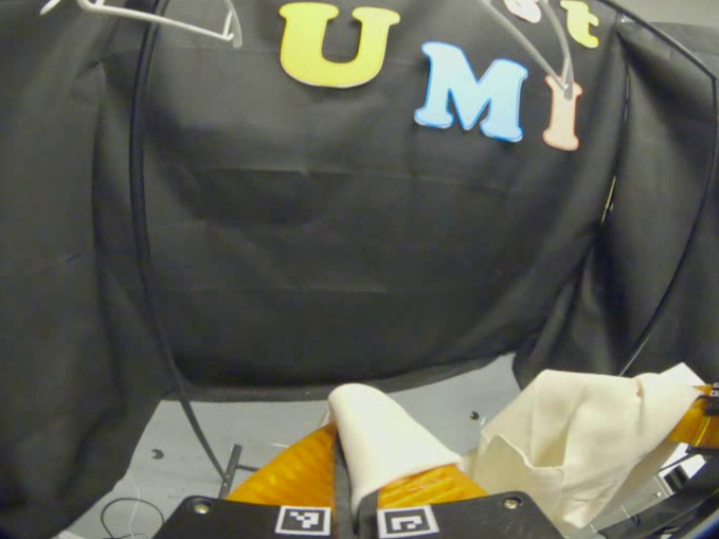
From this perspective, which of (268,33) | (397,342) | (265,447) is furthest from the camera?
(397,342)

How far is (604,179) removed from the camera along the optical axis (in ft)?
1.306

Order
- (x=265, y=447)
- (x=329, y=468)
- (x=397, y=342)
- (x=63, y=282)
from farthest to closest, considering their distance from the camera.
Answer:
(x=397, y=342) → (x=265, y=447) → (x=63, y=282) → (x=329, y=468)

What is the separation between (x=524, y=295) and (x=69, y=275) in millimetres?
582

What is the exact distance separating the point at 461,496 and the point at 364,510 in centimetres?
2.9

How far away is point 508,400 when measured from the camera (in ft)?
1.512

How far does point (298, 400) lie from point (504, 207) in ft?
1.326

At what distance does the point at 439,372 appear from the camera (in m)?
0.495

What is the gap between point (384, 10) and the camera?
0.887 ft

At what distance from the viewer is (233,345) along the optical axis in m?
0.397

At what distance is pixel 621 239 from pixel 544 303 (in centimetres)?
17.6

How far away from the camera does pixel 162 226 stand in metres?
0.310

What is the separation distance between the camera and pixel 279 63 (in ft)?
0.936

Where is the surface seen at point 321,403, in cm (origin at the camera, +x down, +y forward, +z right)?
(21.4, 43.7, -5.2)

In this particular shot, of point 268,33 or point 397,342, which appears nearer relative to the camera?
point 268,33

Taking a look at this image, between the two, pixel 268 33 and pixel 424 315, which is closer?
pixel 268 33

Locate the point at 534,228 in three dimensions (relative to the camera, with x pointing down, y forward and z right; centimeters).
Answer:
(-6.3, 42.4, 24.4)

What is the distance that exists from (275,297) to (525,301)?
0.371 metres

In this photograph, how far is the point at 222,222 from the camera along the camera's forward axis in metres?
0.326

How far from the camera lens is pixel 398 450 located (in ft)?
0.330

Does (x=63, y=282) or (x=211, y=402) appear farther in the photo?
(x=211, y=402)

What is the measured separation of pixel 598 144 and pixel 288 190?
448 mm

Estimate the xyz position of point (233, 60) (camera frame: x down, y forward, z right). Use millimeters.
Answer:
(-247, 273, -132)
